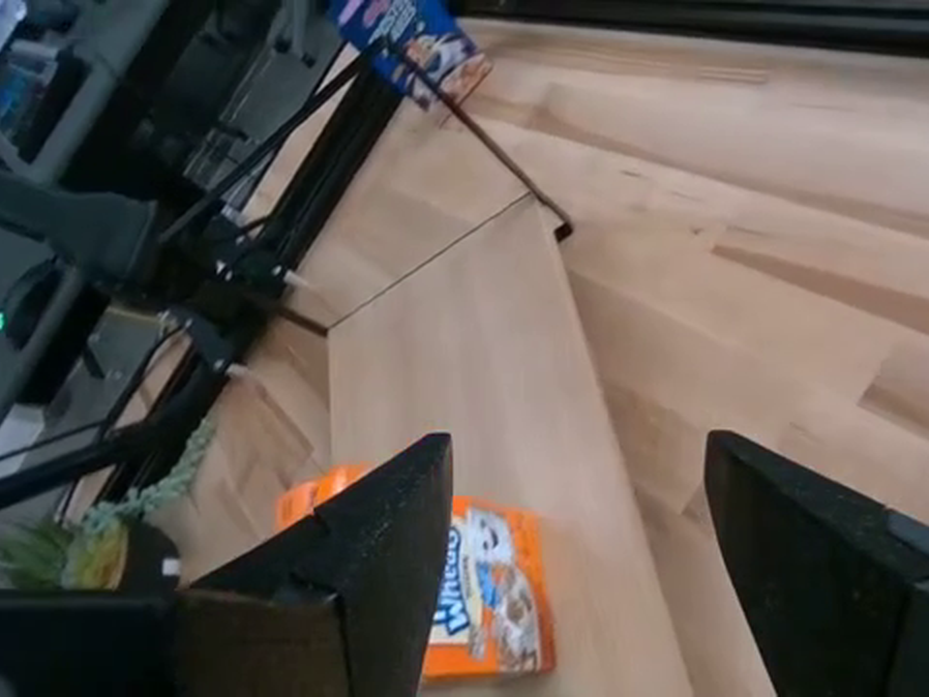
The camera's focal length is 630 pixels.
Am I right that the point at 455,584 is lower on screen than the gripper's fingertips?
Yes.
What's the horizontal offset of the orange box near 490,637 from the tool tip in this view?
Left 2.6 cm.
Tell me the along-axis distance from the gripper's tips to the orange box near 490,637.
10.0 cm.
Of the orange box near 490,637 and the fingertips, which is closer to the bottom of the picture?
The orange box near 490,637.
